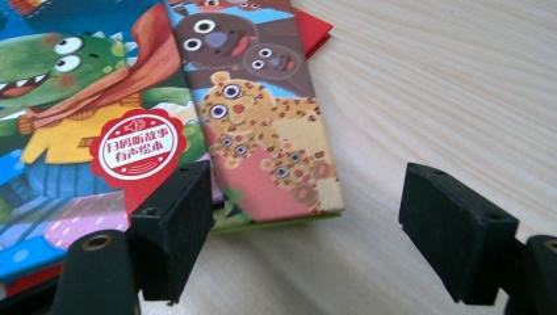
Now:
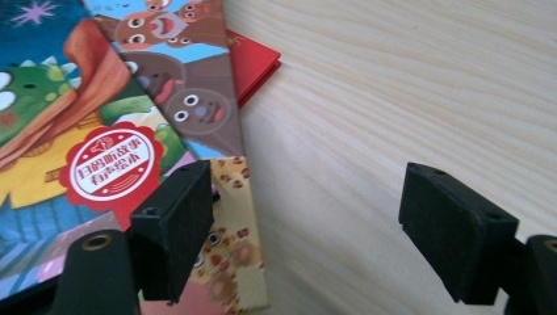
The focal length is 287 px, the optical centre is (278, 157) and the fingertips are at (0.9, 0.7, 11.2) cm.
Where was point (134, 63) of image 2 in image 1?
[210, 21]
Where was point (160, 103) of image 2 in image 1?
[237, 55]
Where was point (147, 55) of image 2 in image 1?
[222, 16]
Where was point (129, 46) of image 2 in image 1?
[205, 8]
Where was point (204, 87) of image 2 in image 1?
[275, 43]
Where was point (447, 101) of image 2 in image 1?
[481, 74]
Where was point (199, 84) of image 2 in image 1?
[270, 41]
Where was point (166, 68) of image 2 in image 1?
[240, 27]
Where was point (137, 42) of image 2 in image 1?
[212, 5]
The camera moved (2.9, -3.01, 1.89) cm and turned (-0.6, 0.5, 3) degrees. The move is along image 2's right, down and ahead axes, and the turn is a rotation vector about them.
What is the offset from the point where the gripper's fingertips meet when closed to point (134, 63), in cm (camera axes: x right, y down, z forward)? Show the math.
Same point in image 1: (210, 21)
Lens distortion: small
With the camera's turn undone = (210, 21) rotated by (0.6, -0.5, -3) degrees = (200, 21)
Parallax in x = 200 - 134 = 66 px
Pixels from centre = 200 - 278 = -78 px
Depth = (focal length · move right - pixels from centre · move ahead) / parallax = (287 · 2.9 - (-78) · 1.89) / 66 = (832.3 - (-147.42)) / 66 = 979.72 / 66 = 14.8 cm
Right of the camera = (x - centre x) · depth / focal length = (134 - 278) · 14.8 / 287 = -7.4 cm
Down from the camera = (y - centre y) · depth / focal length = (63 - 157) · 14.8 / 287 = -4.8 cm
From the fingertips = (right, down, depth) - fingertips = (-7.4, -4.8, 14.8) - (0.9, 0.7, 11.2) = (-8.3, -5.5, 3.6) cm
Between the fingers? no
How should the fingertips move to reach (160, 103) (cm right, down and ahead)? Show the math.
Same point in image 1: (237, 55)
Lens distortion: small
With the camera's turn undone = (237, 55) rotated by (0.6, -0.5, -3) degrees = (229, 54)
Parallax in x = 229 - 160 = 69 px
Pixels from centre = 229 - 278 = -49 px
Depth = (focal length · move right - pixels from centre · move ahead) / parallax = (287 · 2.9 - (-49) · 1.89) / 69 = (832.3 - (-92.61)) / 69 = 924.91 / 69 = 13.4 cm
Right of the camera = (x - centre x) · depth / focal length = (160 - 278) · 13.4 / 287 = -5.5 cm
Down from the camera = (y - centre y) · depth / focal length = (103 - 157) · 13.4 / 287 = -2.5 cm
From the fingertips = (right, down, depth) - fingertips = (-5.5, -2.5, 13.4) - (0.9, 0.7, 11.2) = (-6.4, -3.2, 2.2) cm
Between the fingers? no
